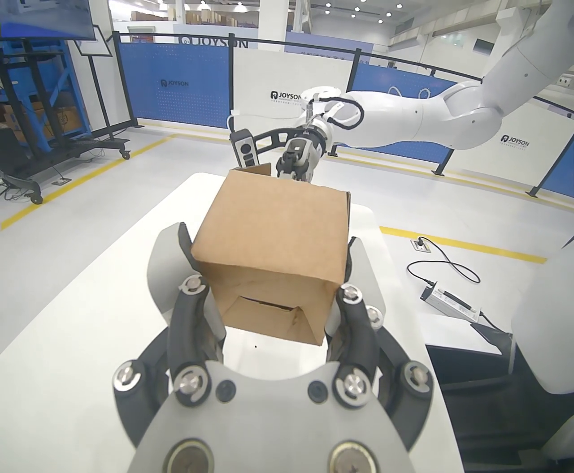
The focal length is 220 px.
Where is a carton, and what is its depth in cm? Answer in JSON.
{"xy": [273, 232], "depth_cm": 11.3}
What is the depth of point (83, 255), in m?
1.155
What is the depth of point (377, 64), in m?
2.291
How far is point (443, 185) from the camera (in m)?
2.553
